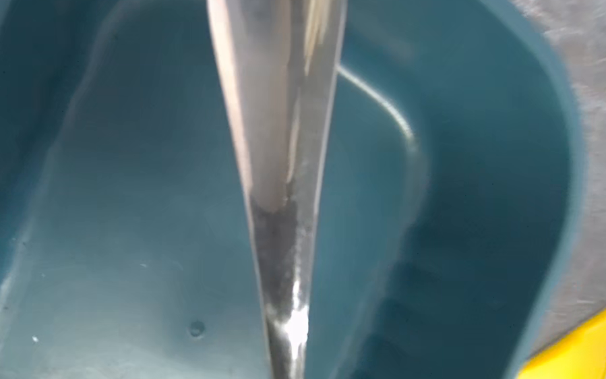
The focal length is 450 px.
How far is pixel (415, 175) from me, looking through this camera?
0.198 m
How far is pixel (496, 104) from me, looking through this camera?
0.155 m
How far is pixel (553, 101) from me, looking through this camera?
0.140 m
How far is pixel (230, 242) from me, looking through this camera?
0.169 m
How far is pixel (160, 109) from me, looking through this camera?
0.153 m
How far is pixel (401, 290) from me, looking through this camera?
0.198 m
